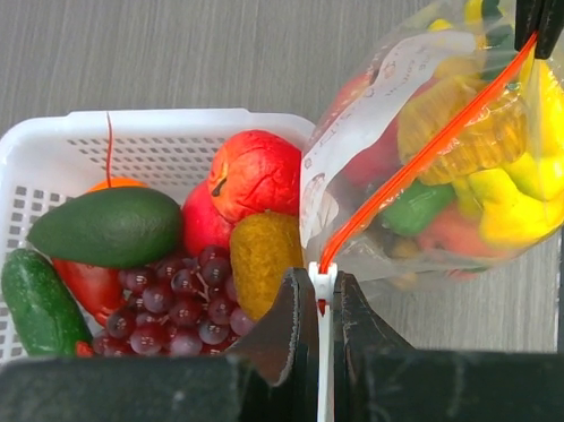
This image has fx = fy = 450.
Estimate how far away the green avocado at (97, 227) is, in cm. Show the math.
Real size ≈ 9.7 cm
Edge pixels: (32, 227), (181, 227)
Size in the image = 181 − 32 = 149 px
Depth = focal length × real size / size in the image = 450 × 9.7 / 149 = 29.3 cm
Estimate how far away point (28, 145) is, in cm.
33.7
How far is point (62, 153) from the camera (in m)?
0.35
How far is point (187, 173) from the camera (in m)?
0.38
